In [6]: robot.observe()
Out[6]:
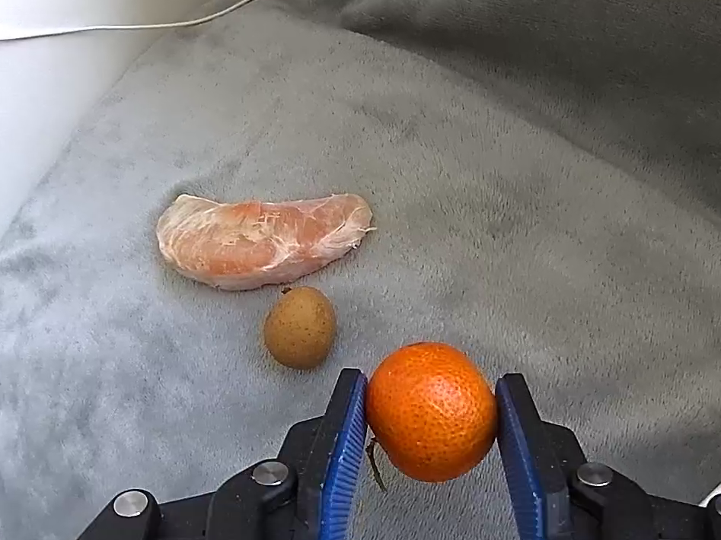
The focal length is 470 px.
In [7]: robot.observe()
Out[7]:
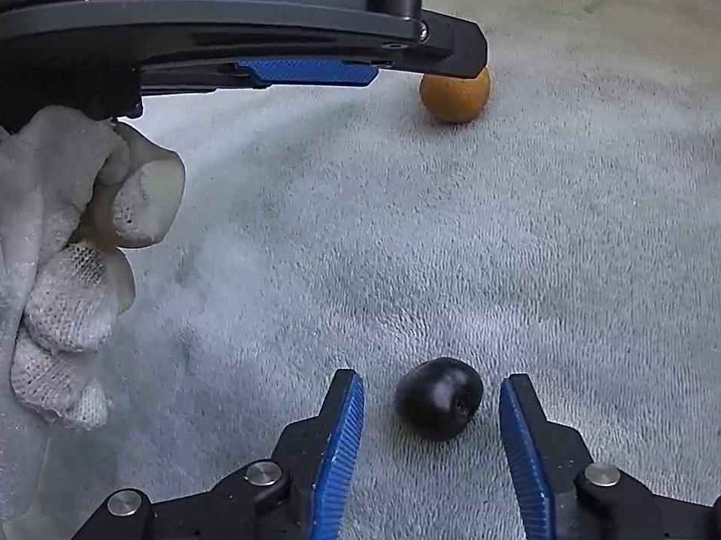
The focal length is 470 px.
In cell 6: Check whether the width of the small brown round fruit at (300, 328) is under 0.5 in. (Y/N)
N
